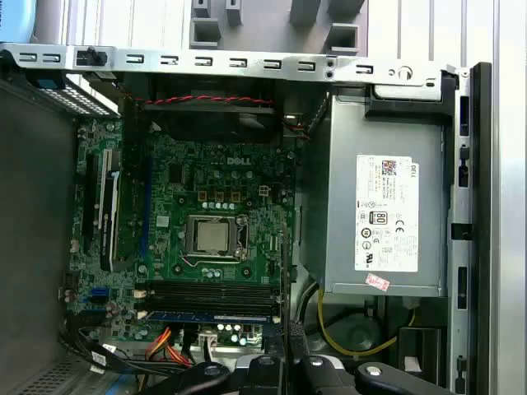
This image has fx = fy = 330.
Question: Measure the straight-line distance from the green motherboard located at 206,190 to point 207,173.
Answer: ~1.9 cm

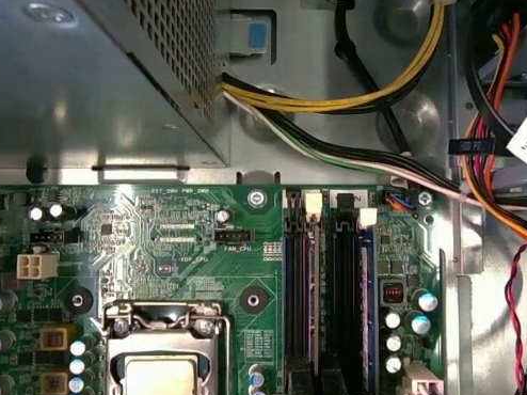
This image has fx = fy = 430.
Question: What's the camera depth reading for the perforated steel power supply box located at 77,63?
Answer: ~7.4 cm

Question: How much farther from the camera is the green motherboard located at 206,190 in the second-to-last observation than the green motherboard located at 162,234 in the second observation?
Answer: 17.5 cm

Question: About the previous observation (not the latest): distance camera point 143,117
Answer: ~33.1 cm

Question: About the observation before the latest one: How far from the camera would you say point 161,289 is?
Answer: ~34.9 cm

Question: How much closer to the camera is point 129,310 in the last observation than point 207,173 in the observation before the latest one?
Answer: 18.2 cm

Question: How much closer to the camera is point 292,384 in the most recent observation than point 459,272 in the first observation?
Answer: 8.2 cm

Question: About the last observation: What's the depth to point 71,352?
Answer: ~17.7 cm

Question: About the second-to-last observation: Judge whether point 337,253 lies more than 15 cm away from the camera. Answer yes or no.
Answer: yes

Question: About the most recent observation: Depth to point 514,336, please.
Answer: ~18.4 cm

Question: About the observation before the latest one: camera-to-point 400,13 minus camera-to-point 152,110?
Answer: ~16.5 cm

